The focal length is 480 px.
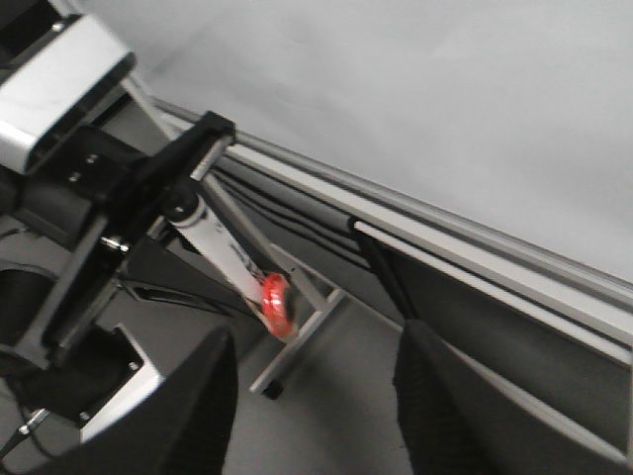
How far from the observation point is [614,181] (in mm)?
240

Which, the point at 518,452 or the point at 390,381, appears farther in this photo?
the point at 390,381

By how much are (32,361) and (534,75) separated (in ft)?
0.847

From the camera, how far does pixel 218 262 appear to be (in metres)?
0.208

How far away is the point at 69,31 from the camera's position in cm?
18.2

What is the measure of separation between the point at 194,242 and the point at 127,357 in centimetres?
39.9

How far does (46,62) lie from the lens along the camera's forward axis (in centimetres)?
17.6

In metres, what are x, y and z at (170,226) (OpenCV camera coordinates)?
(-0.075, -0.001, 0.242)

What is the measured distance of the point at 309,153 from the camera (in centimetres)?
48.8

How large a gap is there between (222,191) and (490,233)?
700 millimetres

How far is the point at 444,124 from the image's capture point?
0.297 meters

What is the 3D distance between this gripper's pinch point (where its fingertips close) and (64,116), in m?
0.133

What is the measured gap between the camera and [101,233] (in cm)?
22.3

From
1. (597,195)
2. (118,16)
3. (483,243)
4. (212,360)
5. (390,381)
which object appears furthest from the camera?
(390,381)

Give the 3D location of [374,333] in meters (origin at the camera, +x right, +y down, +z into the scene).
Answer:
(0.150, 0.297, 1.349)

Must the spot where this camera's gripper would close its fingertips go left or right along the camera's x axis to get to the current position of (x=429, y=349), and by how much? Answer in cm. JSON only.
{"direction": "right", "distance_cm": 2.1}

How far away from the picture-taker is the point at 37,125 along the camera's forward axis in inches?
6.76

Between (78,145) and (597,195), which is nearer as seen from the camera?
(78,145)

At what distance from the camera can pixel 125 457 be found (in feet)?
0.210

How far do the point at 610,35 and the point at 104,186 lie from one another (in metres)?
0.216

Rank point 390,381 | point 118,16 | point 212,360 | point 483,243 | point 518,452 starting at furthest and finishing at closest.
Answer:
point 390,381, point 118,16, point 483,243, point 212,360, point 518,452

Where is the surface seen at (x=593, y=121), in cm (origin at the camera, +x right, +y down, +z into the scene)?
(12.4, -4.8, 22.1)

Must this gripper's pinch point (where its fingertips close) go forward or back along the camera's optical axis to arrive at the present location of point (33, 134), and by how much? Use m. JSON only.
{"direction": "forward", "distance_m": 0.053}

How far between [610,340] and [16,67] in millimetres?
407

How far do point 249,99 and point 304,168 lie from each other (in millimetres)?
107

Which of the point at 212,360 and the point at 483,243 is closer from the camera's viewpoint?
the point at 212,360

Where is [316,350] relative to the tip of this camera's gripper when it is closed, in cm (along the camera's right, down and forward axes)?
(-1.3, 32.3, 127.6)
